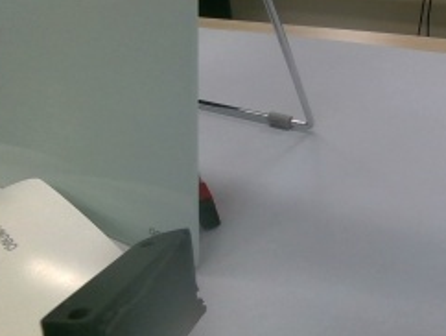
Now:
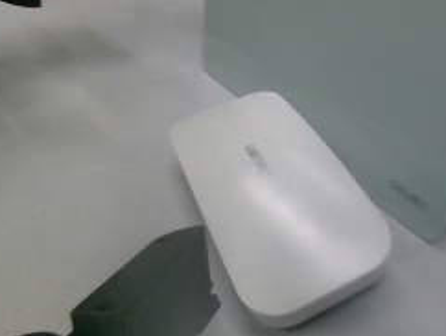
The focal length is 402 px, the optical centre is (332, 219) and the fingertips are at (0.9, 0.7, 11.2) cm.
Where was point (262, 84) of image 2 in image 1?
[27, 169]
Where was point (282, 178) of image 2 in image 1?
[29, 248]
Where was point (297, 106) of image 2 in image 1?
[55, 184]
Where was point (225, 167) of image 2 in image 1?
out of view
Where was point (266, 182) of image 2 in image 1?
[11, 256]
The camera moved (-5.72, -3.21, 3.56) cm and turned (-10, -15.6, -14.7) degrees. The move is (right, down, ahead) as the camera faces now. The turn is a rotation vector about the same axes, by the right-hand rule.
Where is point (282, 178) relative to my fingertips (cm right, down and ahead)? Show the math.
Match in image 1: (29, 248)
Lens distortion: small
Without the rotation = (29, 248) rotated by (10, 15.6, 14.7) degrees = (181, 124)
Shift in x = 181 - 282 = -101 px
Pixels from centre = 181 - 332 = -151 px
Depth = (focal length * move right - pixels from centre * move ahead) / shift = (402 * (-5.72) - (-151) * 3.56) / (-101) = (-2299.44 - (-537.56)) / (-101) = -1761.88 / (-101) = 17.4 cm
Right of the camera = (x - centre x) * depth / focal length = (282 - 332) * 17.4 / 402 = -2.2 cm
Down from the camera = (y - centre y) * depth / focal length = (178 - 219) * 17.4 / 402 = -1.8 cm
From the fingertips = (right, down, depth) - fingertips = (-2.2, -1.8, 17.4) - (0.9, 0.7, 11.2) = (-3.1, -2.5, 6.2) cm
Between the fingers? no
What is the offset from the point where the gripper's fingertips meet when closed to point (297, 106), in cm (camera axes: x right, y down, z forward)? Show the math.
Match in image 1: (55, 184)
Lens distortion: small
Without the rotation = (55, 184) rotated by (10, 15.6, 14.7) degrees = (209, 70)
Shift in x = 209 - 297 = -88 px
Pixels from centre = 209 - 332 = -123 px
Depth = (focal length * move right - pixels from centre * move ahead) / shift = (402 * (-5.72) - (-123) * 3.56) / (-88) = (-2299.44 - (-437.88)) / (-88) = -1861.56 / (-88) = 21.2 cm
Right of the camera = (x - centre x) * depth / focal length = (297 - 332) * 21.2 / 402 = -1.8 cm
Down from the camera = (y - centre y) * depth / focal length = (106 - 219) * 21.2 / 402 = -6.0 cm
From the fingertips = (right, down, depth) - fingertips = (-1.8, -6.0, 21.2) - (0.9, 0.7, 11.2) = (-2.7, -6.7, 10.0) cm
Between the fingers? no
